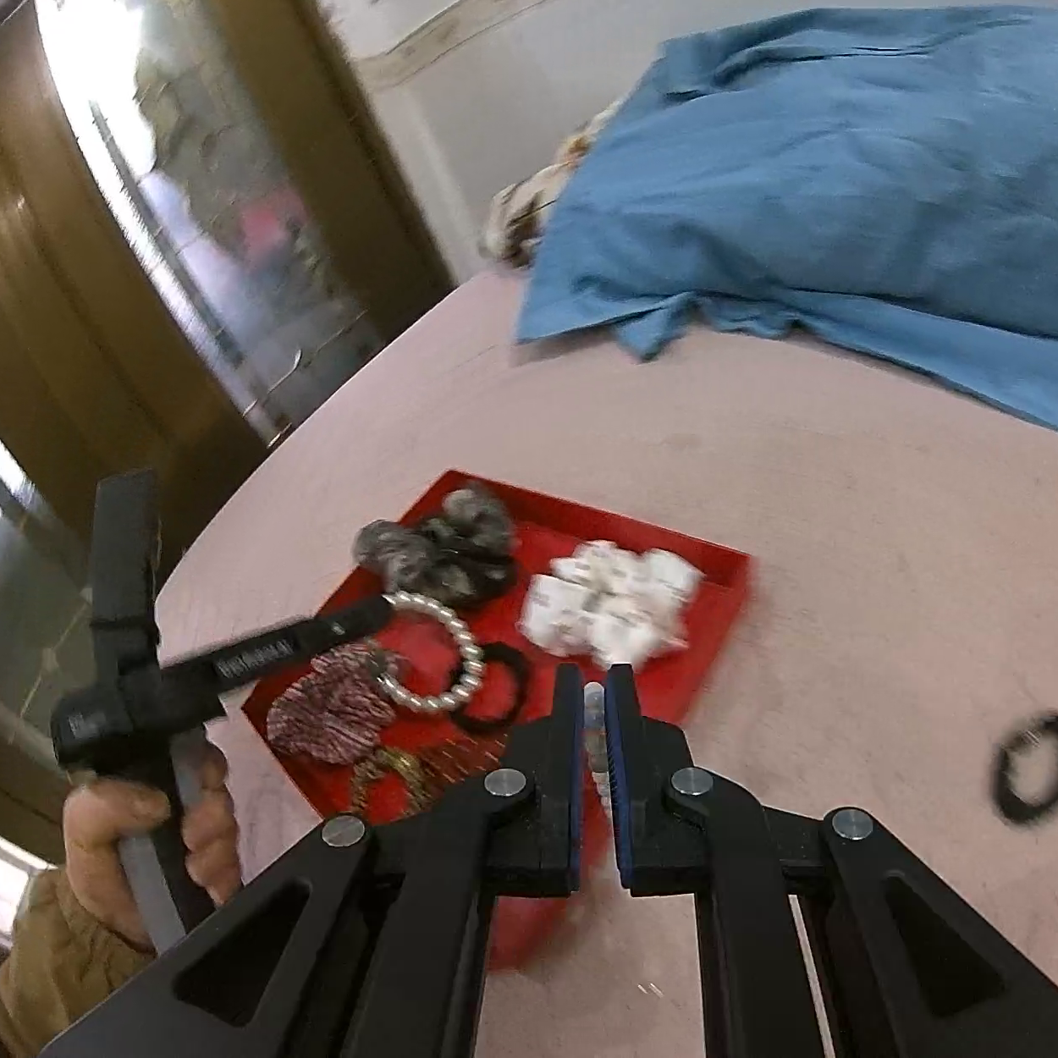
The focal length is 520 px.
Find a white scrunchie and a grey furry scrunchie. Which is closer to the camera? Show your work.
White scrunchie: pixel (611, 602), depth: about 25.5 cm
Grey furry scrunchie: pixel (442, 551), depth: about 30.2 cm
Compare the depths: 25.5 < 30.2
Closer to the camera: white scrunchie
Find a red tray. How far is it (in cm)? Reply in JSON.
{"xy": [721, 610], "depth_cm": 23.9}
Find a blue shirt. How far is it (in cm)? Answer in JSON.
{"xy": [933, 195], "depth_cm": 27.5}
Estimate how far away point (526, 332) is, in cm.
51.9
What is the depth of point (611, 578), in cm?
26.8
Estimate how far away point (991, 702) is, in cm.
19.1
